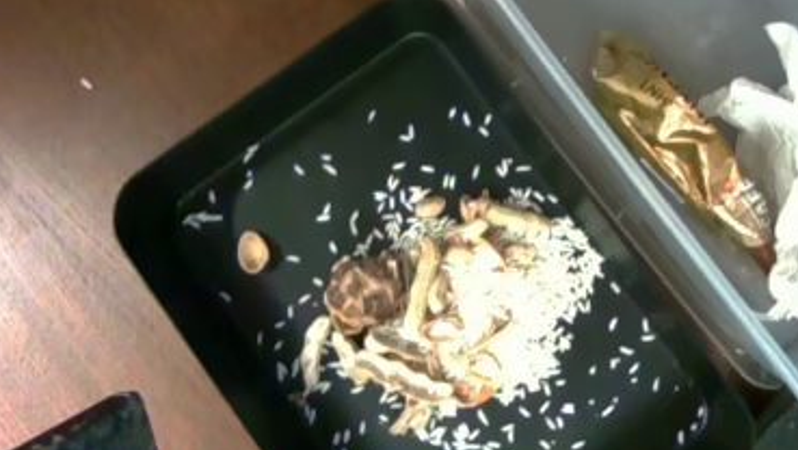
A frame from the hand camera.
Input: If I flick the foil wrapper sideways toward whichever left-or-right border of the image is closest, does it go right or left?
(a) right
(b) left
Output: a
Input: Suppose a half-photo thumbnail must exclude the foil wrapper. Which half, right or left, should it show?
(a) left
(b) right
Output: a
